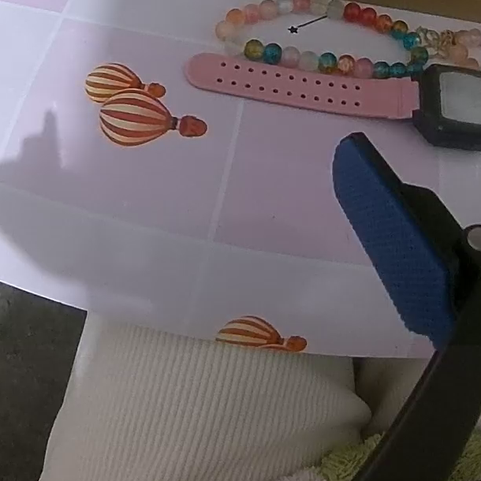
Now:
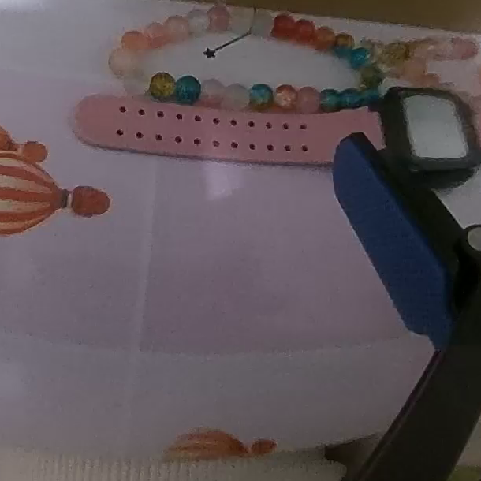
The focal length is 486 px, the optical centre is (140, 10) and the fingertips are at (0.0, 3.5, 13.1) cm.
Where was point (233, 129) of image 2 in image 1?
[303, 85]
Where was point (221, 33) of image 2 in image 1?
[303, 14]
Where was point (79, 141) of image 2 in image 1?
[189, 84]
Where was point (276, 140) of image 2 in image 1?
[335, 95]
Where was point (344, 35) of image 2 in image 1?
[400, 22]
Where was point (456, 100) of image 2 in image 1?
out of view
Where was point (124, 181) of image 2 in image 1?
[219, 115]
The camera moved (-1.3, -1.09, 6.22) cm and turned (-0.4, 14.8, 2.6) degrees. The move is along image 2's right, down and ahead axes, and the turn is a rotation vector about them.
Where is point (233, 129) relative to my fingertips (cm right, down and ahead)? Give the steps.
In image 1: (303, 85)
Lens distortion: too large to triangulate
Depth by eye: about 16.9 cm
Right of the camera: about 3.3 cm
Down from the camera: about 4.3 cm
Offset = (right, down, depth) - fingertips = (3.3, 4.3, 16.9) - (0.0, 3.5, 13.1) = (3.3, 0.8, 3.8) cm
Is that point where the fingertips would close? no
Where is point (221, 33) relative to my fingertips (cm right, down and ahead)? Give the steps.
In image 1: (303, 14)
Lens distortion: too large to triangulate
Depth by eye: about 19.6 cm
Right of the camera = (x - centre x) * depth / focal length = (221 - 140) * 19.6 / 486 = 3.3 cm
Down from the camera = (y - centre y) * depth / focal length = (33 - 10) * 19.6 / 486 = 0.9 cm
Offset = (right, down, depth) - fingertips = (3.3, 0.9, 19.6) - (0.0, 3.5, 13.1) = (3.3, -2.6, 6.5) cm
Is that point where the fingertips would close? no
